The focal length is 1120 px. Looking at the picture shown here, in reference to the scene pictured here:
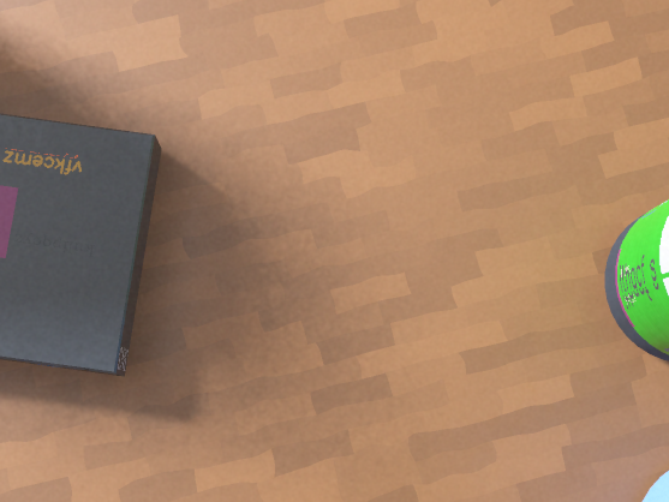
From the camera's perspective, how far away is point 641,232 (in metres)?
0.41

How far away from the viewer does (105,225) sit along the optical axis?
1.376 ft

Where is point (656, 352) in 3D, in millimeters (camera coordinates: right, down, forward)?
(125, 39, 436)

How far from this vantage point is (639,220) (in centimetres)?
43.3

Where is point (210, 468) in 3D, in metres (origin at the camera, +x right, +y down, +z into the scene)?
(-0.048, 0.084, 0.431)

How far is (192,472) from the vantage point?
0.43 metres

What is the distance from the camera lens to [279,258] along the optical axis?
44.5 cm

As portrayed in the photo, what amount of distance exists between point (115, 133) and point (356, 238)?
0.10 meters

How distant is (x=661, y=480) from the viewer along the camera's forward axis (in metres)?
0.43

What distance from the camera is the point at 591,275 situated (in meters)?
0.45

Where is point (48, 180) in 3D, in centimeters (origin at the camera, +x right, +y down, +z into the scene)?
(-10.8, -2.7, 42.1)

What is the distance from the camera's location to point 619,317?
440mm

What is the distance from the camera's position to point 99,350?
0.41 m
